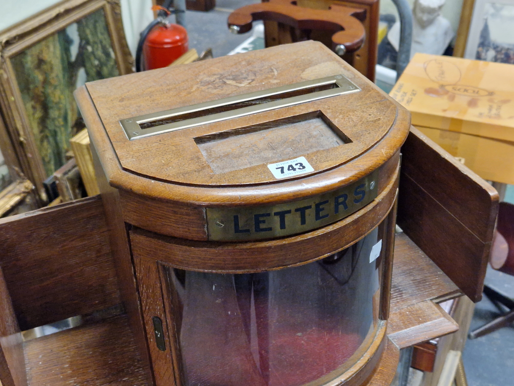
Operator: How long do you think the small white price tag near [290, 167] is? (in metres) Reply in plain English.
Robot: Around 0.040 metres long.
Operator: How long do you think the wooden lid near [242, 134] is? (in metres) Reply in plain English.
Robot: Around 0.329 metres long.
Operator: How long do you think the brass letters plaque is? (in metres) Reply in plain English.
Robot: Around 0.163 metres long.
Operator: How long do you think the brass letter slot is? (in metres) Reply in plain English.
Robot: Around 0.255 metres long.
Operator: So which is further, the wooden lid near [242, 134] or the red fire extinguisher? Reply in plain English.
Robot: My answer is the red fire extinguisher.
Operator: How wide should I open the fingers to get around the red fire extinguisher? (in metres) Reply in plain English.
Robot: Around 0.102 metres across.
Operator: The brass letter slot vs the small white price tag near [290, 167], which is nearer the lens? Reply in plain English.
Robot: The small white price tag is in front.
